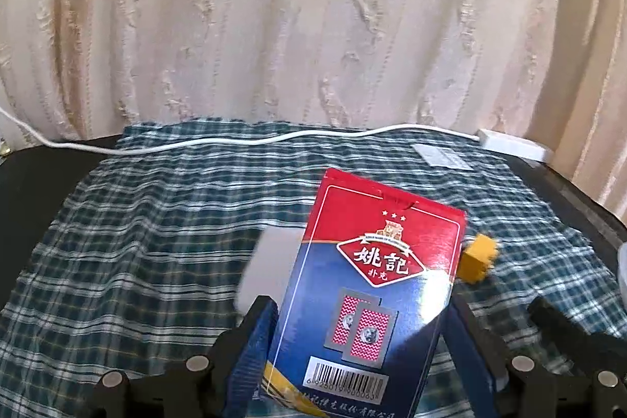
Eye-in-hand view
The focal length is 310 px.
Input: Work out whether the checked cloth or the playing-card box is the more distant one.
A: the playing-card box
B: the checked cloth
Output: B
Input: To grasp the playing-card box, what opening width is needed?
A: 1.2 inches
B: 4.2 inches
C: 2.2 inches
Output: C
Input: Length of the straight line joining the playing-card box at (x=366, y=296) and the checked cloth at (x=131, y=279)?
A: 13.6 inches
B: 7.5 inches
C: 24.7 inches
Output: B
